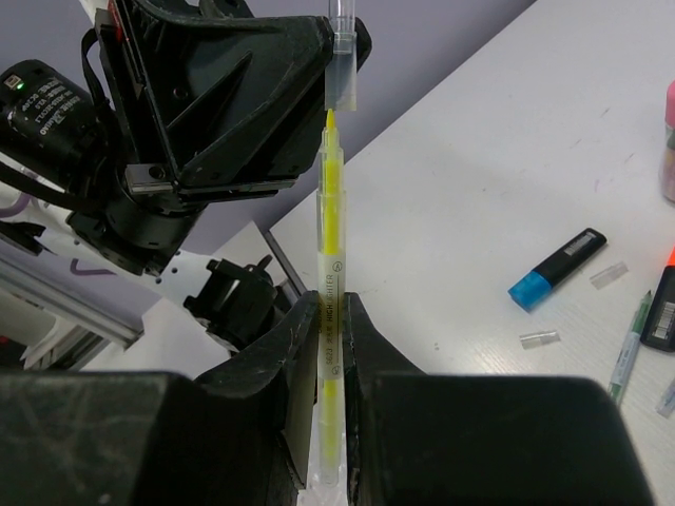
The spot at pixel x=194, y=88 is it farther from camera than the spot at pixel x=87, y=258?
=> No.
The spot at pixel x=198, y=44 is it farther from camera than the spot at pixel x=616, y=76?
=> No.
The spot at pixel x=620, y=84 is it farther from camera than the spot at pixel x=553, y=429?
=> Yes.
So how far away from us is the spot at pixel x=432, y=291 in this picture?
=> Maybe 47.6 centimetres.
